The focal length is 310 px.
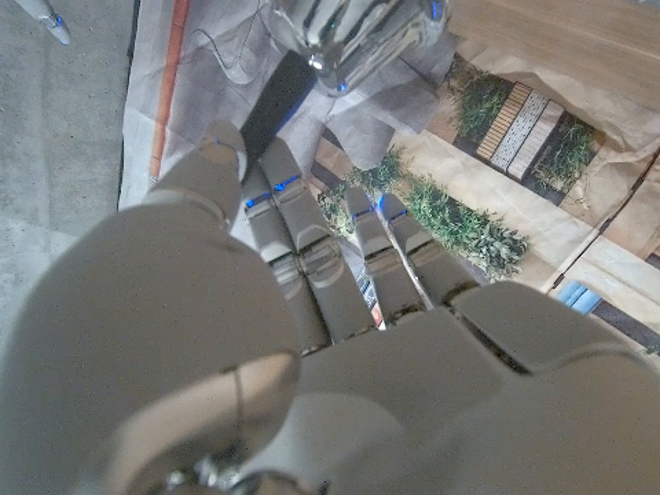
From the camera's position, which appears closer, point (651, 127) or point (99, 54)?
point (651, 127)

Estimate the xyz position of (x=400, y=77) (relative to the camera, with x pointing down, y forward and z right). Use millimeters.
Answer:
(-299, 588, 138)

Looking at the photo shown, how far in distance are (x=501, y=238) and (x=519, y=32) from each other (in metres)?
0.293

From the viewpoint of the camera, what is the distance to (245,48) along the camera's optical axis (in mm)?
698

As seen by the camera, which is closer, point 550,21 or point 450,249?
point 550,21

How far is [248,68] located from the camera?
0.705 m

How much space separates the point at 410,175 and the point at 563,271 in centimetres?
31.0

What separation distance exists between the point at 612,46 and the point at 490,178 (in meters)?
0.224

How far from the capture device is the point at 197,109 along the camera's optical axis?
78.7 cm

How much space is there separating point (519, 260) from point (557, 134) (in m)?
0.201

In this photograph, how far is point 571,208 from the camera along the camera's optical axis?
0.486 metres

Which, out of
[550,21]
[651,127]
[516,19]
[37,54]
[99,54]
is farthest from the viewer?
[99,54]

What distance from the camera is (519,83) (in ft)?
1.608

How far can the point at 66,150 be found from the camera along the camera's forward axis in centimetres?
84.1

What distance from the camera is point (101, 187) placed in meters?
0.953

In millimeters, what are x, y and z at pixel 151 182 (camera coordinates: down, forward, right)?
(-169, 917, -500)

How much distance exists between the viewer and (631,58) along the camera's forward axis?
33.4 centimetres

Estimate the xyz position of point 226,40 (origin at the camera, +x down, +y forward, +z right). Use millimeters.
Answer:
(-424, 716, -228)

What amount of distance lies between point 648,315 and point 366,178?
0.529 meters

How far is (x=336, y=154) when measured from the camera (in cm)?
67.0

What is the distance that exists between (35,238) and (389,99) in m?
0.967

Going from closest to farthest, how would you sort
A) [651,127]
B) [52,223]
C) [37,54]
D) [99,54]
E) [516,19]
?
[516,19] < [651,127] < [37,54] < [99,54] < [52,223]

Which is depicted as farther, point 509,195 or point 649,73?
point 509,195
